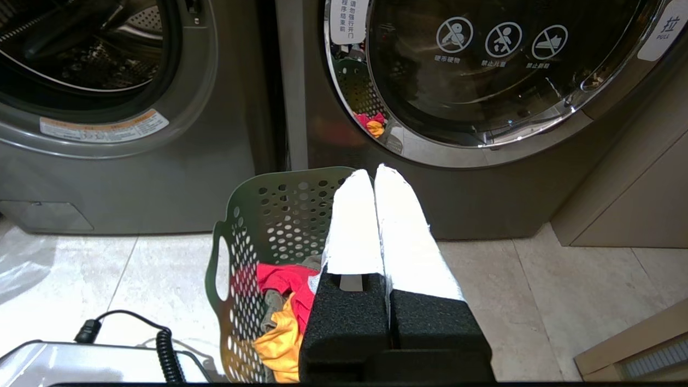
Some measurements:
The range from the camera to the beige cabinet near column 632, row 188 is 769 millimetres.
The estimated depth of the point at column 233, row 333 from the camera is 528 millimetres.
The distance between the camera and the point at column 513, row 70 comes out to 572 millimetres.
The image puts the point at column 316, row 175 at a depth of 693 millimetres.
